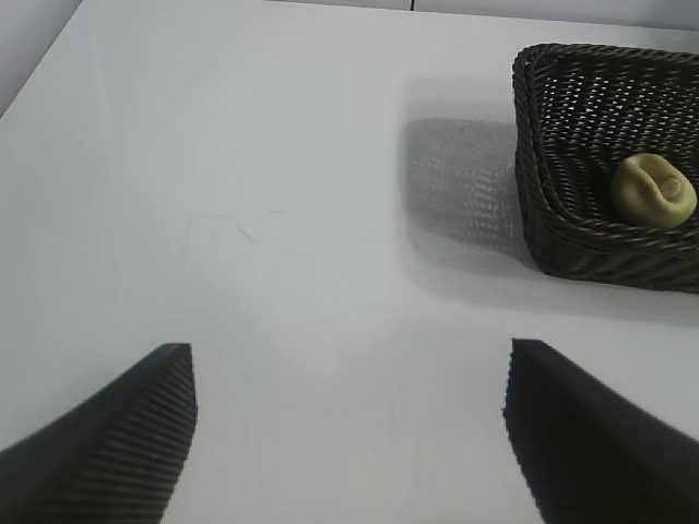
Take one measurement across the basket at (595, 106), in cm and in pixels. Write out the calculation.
Physical size ≈ 18.8 cm
Edge pixels: (606, 46), (606, 282)
Size in the image = 282 − 46 = 236 px
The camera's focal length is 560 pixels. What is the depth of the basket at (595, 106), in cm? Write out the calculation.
Depth = focal length × physical size ÷ size in the image = 560 × 18.8 ÷ 236 = 44.6 cm
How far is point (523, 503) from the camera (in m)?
0.331
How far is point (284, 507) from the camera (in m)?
0.321
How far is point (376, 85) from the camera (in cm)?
56.9
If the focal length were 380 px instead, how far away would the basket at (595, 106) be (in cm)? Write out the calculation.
Depth = focal length × physical size ÷ size in the image = 380 × 18.8 ÷ 236 = 30.3 cm
